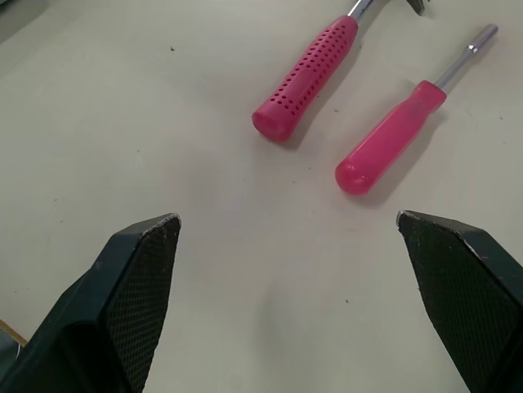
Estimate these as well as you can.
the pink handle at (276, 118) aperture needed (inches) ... 0.8
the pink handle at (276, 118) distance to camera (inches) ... 6.6
